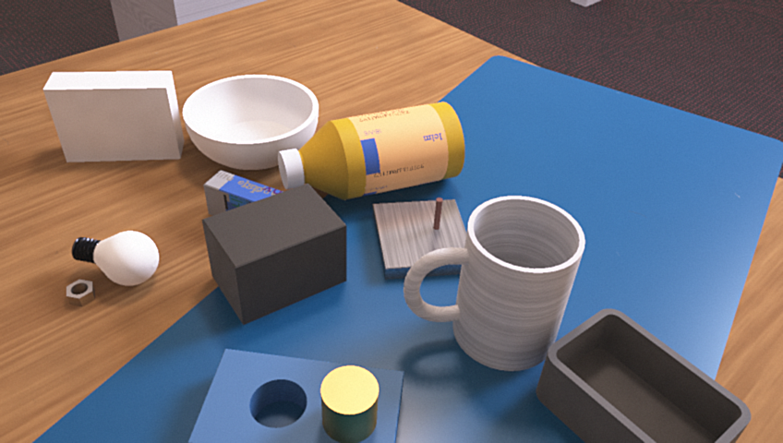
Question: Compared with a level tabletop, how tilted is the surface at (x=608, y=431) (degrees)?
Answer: Approximately 90 degrees.

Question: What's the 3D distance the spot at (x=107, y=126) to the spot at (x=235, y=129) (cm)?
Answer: Approximately 10.9 centimetres.

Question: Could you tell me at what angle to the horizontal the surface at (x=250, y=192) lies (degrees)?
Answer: Approximately 0 degrees.

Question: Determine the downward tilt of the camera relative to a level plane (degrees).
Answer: Approximately 40 degrees.

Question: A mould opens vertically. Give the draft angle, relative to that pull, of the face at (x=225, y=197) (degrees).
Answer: Approximately 1 degree.

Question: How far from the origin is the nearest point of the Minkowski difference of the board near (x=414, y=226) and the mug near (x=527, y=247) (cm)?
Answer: Approximately 2.1 centimetres.

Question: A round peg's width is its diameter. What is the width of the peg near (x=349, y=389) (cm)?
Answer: Approximately 3.0 centimetres.

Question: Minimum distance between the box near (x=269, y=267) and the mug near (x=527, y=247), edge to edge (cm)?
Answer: Approximately 6.1 centimetres.

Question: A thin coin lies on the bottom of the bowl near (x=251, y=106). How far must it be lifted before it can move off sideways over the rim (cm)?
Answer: Approximately 3.7 centimetres.

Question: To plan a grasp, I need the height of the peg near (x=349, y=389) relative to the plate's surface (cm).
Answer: Approximately 2.8 centimetres.

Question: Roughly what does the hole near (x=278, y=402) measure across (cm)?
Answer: Approximately 3.2 centimetres.

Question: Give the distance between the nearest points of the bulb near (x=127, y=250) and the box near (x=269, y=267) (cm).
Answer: Approximately 3.5 centimetres.

